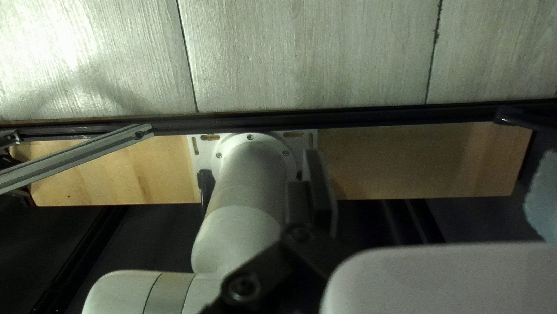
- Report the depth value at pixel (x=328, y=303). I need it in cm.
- Looks like 7.5 cm.
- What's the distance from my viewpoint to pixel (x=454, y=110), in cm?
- It's roughly 46.9 cm from the lens.
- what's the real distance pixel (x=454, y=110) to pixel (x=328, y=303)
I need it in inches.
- Straight line: 18.1 in.
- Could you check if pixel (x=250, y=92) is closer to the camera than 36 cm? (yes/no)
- No.
